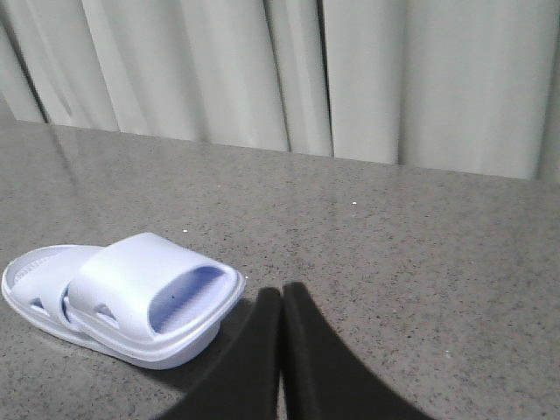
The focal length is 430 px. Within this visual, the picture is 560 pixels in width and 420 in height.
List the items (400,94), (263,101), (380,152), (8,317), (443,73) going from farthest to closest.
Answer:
(263,101), (380,152), (400,94), (443,73), (8,317)

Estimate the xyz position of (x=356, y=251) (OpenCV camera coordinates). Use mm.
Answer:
(78, 54, 456)

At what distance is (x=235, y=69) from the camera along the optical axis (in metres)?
0.645

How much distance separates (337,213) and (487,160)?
0.672 ft

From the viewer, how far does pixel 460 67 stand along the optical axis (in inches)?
20.06

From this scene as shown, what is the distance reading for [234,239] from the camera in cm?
49.9

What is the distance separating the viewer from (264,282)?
1.420 ft

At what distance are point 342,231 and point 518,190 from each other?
0.217 meters

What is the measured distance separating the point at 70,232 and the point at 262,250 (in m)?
0.264

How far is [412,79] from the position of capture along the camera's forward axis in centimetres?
55.0

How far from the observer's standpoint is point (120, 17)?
68.0 cm

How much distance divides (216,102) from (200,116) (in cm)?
5.1

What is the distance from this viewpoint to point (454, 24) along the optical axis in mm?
491

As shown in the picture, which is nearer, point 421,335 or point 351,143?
point 421,335

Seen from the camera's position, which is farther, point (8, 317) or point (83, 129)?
point (83, 129)

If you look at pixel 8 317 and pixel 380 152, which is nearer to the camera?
pixel 8 317

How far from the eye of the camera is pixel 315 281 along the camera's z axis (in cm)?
42.5

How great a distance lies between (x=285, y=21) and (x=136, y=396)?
470mm

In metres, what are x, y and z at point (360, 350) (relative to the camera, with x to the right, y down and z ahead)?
(0.063, 0.122, 0.352)

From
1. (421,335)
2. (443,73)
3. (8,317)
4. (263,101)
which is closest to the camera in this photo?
(421,335)

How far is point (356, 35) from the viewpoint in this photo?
0.533m

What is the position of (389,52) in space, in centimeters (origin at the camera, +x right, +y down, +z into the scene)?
(13.2, -18.3, 53.4)

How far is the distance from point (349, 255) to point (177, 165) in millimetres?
352
